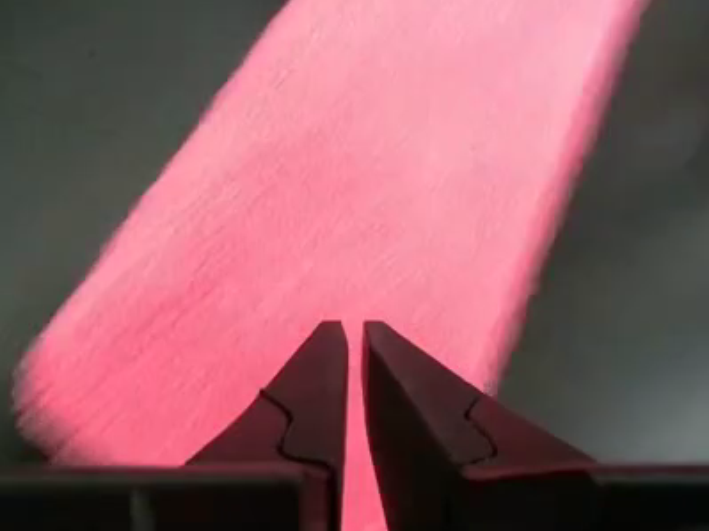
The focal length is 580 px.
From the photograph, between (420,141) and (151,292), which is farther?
(420,141)

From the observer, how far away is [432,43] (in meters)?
0.178

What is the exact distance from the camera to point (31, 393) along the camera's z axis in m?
0.122

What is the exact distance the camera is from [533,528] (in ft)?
0.150

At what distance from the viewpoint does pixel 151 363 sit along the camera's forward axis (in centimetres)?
13.2

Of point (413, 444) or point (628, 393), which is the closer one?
point (413, 444)

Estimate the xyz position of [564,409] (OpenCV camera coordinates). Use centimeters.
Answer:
(6.3, 4.4, 18.3)

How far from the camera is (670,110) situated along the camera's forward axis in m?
0.224

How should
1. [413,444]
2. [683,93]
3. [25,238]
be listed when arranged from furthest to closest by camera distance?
[683,93]
[25,238]
[413,444]

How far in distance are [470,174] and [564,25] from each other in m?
0.074

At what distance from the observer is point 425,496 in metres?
0.071

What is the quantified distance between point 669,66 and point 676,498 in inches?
9.17

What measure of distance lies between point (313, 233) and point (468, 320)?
5.4cm

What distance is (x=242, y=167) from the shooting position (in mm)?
148

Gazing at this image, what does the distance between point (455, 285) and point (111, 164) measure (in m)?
0.101

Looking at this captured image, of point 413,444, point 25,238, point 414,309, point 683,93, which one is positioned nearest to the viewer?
point 413,444

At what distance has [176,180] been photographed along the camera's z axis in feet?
0.464

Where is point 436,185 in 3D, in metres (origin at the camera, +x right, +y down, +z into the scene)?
(0.024, -0.024, 0.172)

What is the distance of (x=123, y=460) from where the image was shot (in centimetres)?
12.8

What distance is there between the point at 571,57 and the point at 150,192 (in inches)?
6.03

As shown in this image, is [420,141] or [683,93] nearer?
[420,141]

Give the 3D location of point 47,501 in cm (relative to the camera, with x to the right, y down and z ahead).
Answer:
(-1.9, 1.5, 3.4)

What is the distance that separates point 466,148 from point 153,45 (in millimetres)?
95
